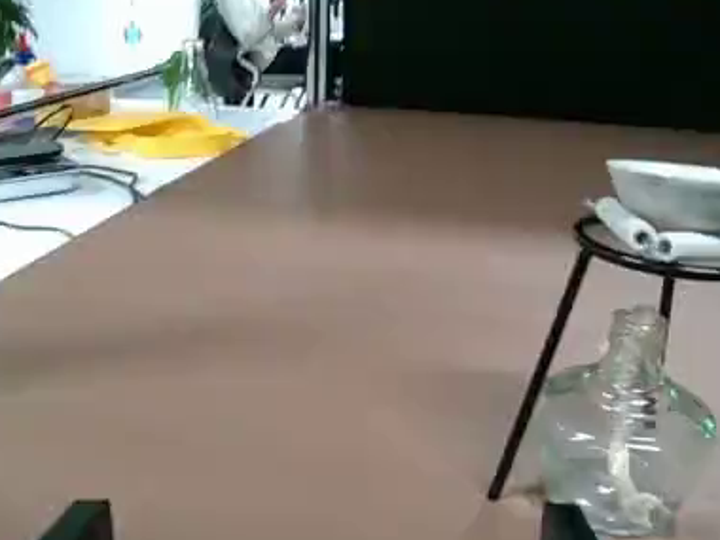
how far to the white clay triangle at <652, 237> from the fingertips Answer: 17.2 centimetres
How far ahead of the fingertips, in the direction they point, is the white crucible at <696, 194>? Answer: 11.9 centimetres
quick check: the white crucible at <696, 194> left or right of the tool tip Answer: right
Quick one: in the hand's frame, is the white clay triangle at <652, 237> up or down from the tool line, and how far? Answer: up by 4.9 centimetres
